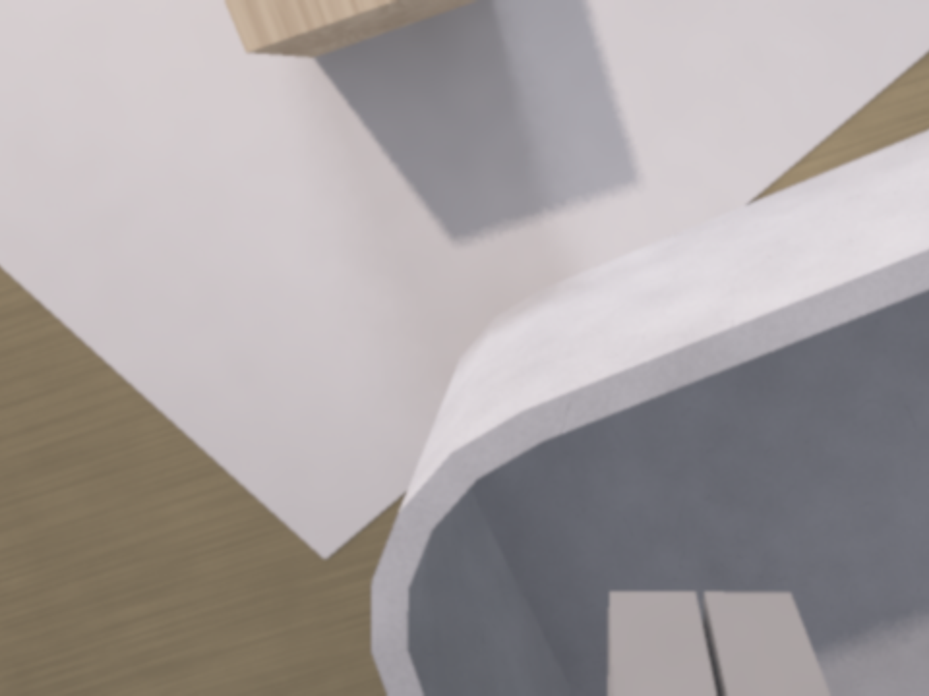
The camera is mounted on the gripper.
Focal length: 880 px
1. Are you pointing at the bin located at (x=866, y=445) closely enough that the miss is under 4.3 centimetres?
1. No
2. Yes
1
2. I want to know how far the bin located at (x=866, y=445) is from the camera.
1. 43.0 centimetres
2. 13.6 centimetres
3. 24.2 centimetres
3
3. Needed: the hand-frame displacement taking the fingertips to the spot at (x=780, y=250).
1. left: 2.8 centimetres, then down: 2.1 centimetres, then forward: 10.1 centimetres
2. right: 2.8 centimetres, then up: 2.1 centimetres, then forward: 10.1 centimetres
3. left: 2.8 centimetres, then up: 2.1 centimetres, then forward: 10.1 centimetres
4. right: 2.8 centimetres, then down: 2.1 centimetres, then forward: 10.1 centimetres
2
4. Please estimate how far the spot at (x=68, y=296) lies ahead of the gripper tips along its pointing axis.
1. 15.2 centimetres
2. 7.2 centimetres
1
5. Approach-axis distance from fingertips to the spot at (x=101, y=648), please.
1. 15.2 centimetres
2. 3.1 centimetres
3. 5.3 centimetres
4. 9.0 centimetres
1
6. By how much, and which way, is the spot at (x=101, y=648) off to the side of the gripper?
1. right: 15.4 centimetres
2. left: 15.4 centimetres
2
7. Should the TCP slide left or right to align with the spot at (x=68, y=296)?
1. left
2. right
1
